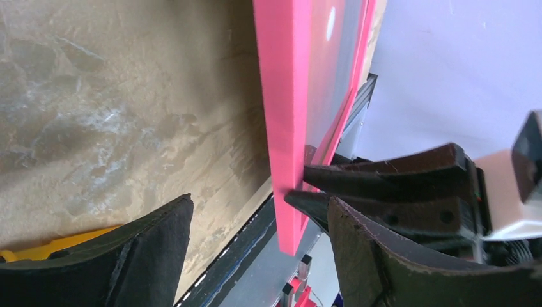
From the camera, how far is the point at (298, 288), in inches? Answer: Around 37.7 in.
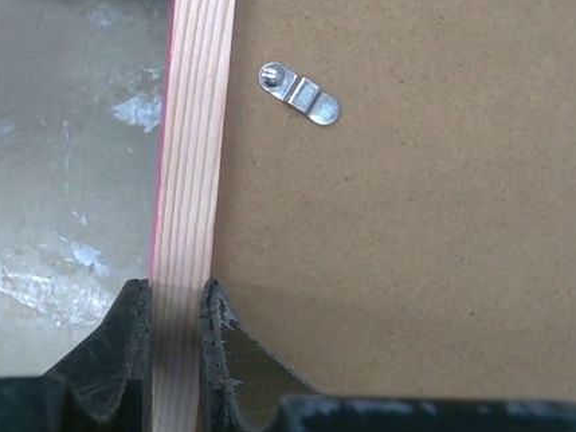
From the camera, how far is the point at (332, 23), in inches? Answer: Around 6.3 in.
